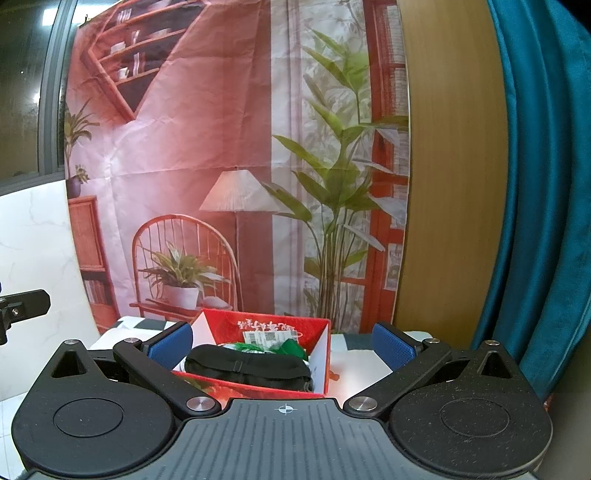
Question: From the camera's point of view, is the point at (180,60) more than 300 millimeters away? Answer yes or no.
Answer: yes

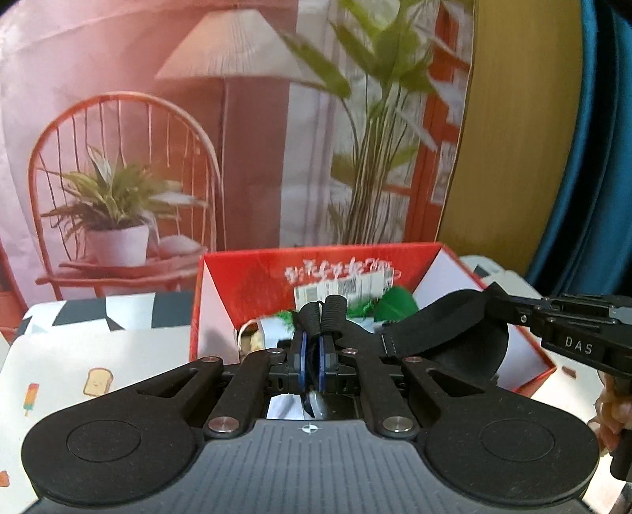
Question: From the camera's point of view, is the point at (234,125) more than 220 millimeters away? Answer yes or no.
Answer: yes

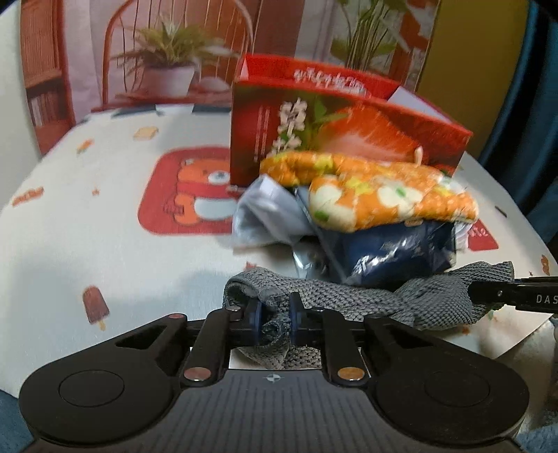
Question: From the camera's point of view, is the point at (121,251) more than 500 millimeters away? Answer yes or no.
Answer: no

